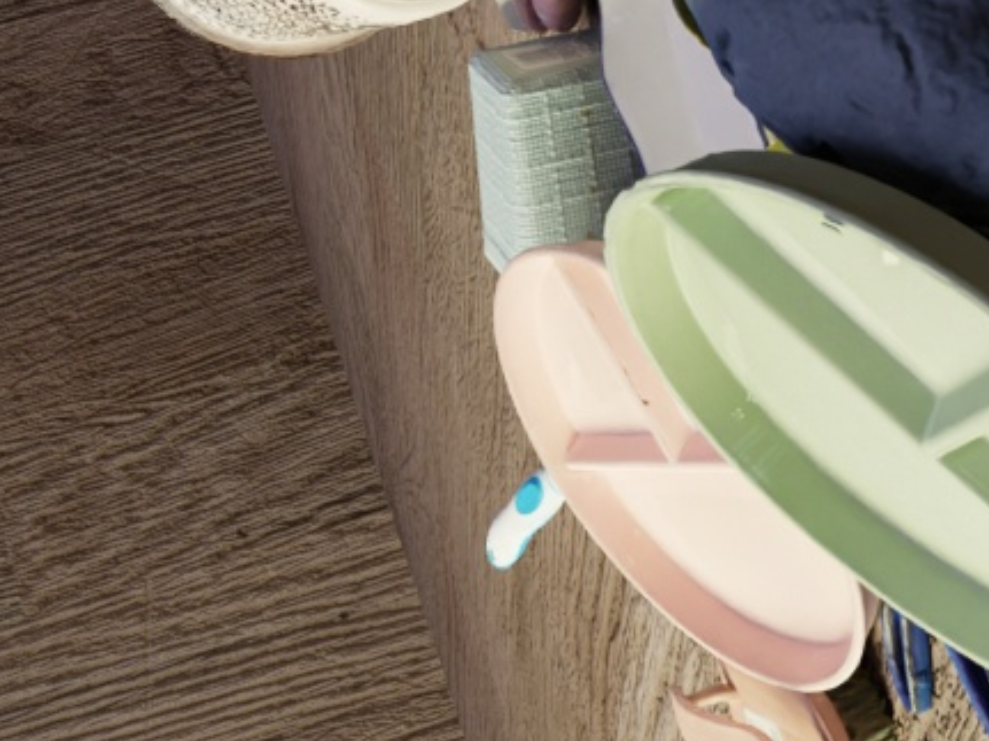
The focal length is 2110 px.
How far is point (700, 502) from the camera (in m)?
0.90
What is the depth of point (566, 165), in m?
1.02
